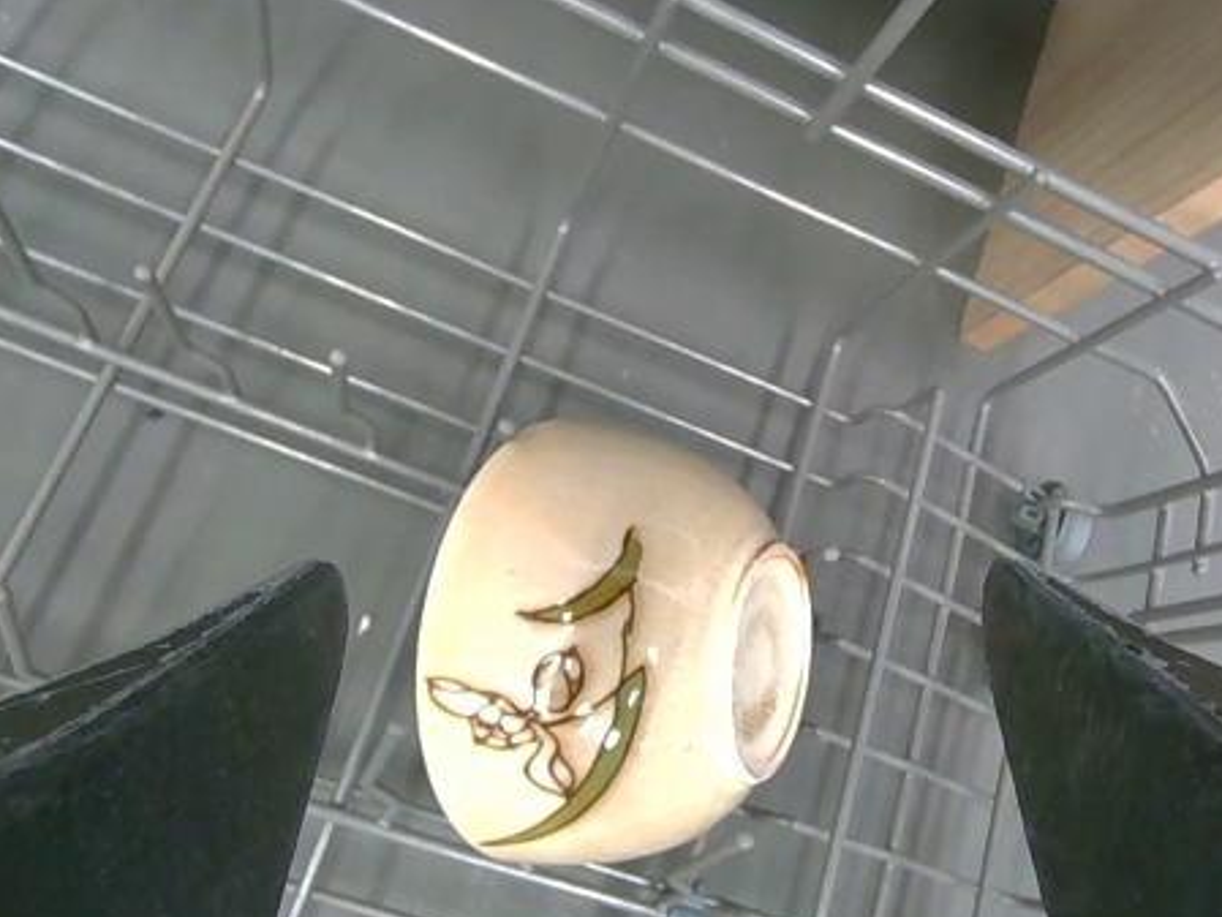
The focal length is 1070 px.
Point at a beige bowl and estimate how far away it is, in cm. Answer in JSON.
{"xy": [608, 676], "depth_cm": 23.2}
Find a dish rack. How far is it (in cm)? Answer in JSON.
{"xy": [635, 268], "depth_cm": 41.5}
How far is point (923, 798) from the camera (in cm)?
39.5
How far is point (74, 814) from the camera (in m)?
0.082
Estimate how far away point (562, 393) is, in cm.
39.2
